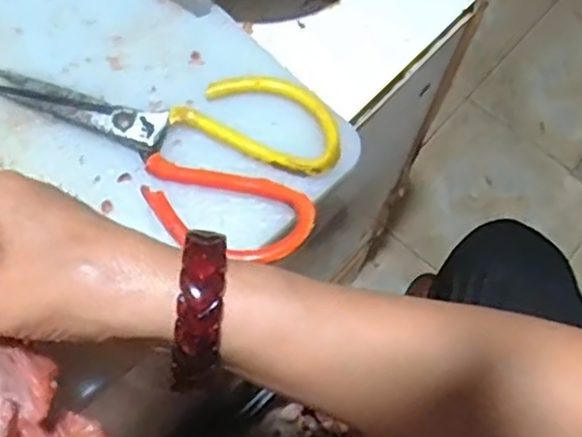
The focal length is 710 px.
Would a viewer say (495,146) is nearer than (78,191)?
No

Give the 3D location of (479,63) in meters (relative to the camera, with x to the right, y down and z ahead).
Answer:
(0.335, -0.276, 1.271)

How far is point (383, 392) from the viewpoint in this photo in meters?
0.295

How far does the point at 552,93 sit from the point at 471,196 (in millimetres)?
310

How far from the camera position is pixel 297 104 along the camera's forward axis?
456 mm

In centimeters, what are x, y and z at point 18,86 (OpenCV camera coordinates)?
(-17.3, -8.4, 45.1)

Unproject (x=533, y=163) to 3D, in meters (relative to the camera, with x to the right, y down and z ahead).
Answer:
(0.419, -0.095, 1.236)

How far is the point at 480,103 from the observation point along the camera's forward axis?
4.183 ft

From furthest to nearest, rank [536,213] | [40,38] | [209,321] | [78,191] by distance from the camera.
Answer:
1. [536,213]
2. [40,38]
3. [78,191]
4. [209,321]

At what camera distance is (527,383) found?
291mm

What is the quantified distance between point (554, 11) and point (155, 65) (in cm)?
110.2

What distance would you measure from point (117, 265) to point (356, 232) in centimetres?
89.1

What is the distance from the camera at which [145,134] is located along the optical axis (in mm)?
442

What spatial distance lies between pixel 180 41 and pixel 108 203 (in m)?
0.125

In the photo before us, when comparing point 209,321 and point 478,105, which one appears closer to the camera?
point 209,321

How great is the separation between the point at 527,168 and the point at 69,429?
41.70 inches

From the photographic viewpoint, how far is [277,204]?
42.3 cm

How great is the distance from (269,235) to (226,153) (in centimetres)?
6.2

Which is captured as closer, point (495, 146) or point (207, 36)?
point (207, 36)

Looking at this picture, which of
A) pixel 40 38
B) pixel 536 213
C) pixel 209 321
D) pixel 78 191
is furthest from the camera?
pixel 536 213

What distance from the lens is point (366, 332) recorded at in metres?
0.291

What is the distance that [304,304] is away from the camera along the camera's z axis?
289 mm

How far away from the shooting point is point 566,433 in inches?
11.52
